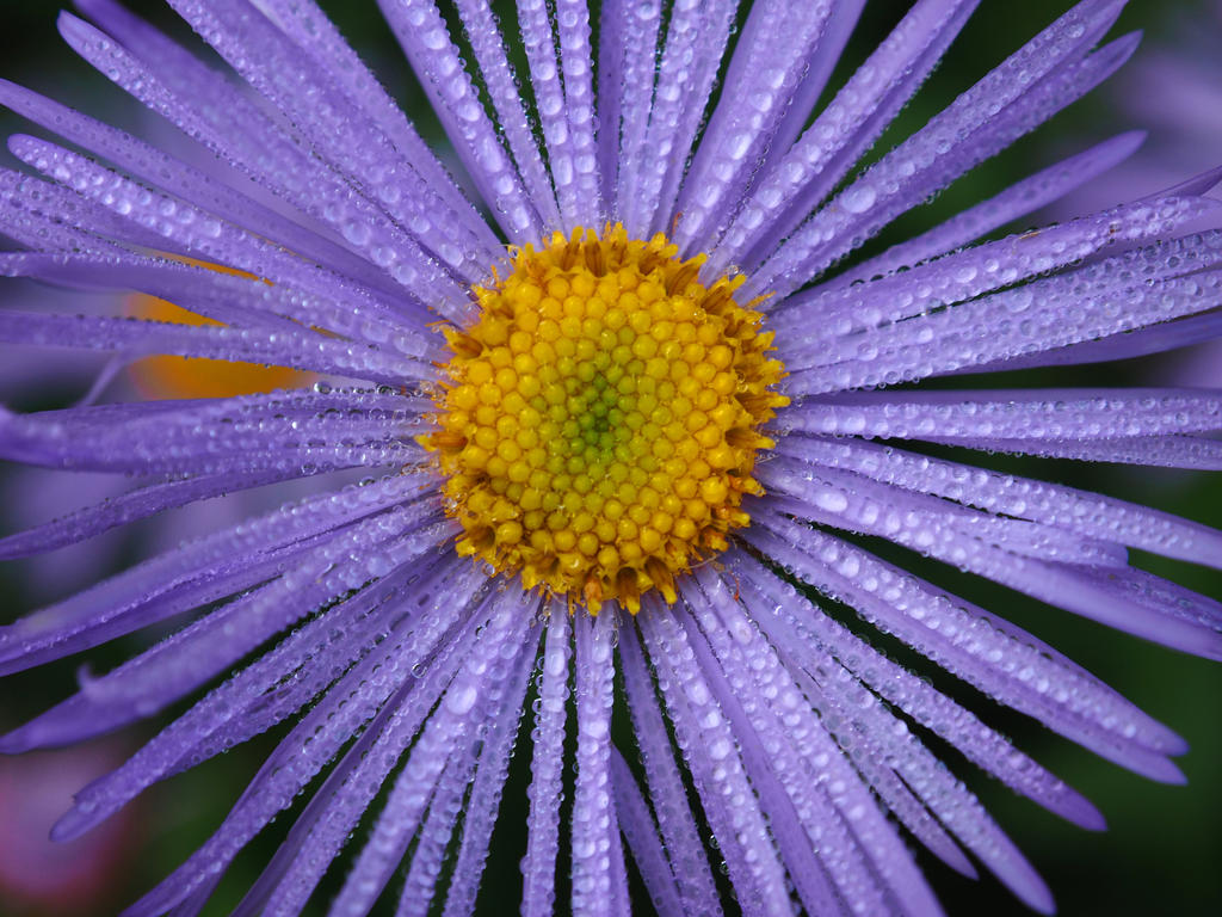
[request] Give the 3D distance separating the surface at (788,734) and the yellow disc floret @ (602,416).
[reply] 0.014 meters
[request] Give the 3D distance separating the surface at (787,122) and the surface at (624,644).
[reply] 0.022 meters
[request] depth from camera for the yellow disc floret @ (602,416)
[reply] 0.069 meters
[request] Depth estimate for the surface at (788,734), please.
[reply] 0.068 meters
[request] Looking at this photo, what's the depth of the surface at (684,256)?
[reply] 0.073 meters
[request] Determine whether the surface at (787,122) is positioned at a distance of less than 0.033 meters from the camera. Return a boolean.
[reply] false
